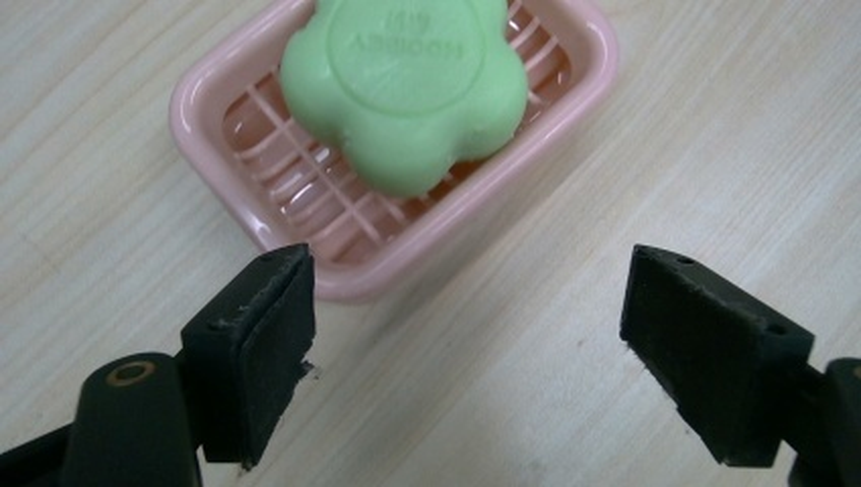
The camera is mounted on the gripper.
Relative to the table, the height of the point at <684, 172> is 0 mm.
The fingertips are 41 mm off the table.
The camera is 155 mm above the table.
